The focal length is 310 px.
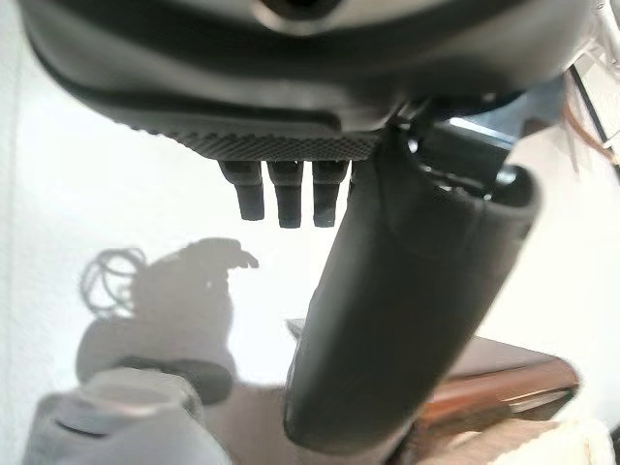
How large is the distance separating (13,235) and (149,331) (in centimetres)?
23.8

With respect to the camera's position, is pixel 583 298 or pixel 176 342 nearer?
pixel 176 342

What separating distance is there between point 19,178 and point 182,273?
27.2 centimetres

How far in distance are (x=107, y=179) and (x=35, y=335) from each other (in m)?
0.250

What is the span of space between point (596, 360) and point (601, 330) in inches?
4.87

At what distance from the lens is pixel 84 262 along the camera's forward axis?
0.485m

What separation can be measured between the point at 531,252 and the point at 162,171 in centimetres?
117.1

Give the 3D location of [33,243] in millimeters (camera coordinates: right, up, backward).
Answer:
(-420, -21, -461)

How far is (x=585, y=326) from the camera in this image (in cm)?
112.6

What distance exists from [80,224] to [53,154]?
0.386ft

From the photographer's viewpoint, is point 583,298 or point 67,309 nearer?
point 67,309

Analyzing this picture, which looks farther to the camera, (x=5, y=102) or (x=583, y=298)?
(x=583, y=298)

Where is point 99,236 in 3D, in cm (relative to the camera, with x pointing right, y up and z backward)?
(-34.8, -1.2, -49.9)

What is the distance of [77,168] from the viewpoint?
1.642 feet

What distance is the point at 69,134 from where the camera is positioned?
50.4 centimetres

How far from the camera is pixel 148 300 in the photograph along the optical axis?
0.516 metres

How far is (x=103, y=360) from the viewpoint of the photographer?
475mm

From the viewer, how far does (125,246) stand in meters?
0.514

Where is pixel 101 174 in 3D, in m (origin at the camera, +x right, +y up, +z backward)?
(-0.356, 0.090, -0.514)

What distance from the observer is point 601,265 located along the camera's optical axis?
4.136 ft

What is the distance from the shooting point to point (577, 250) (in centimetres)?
121.6
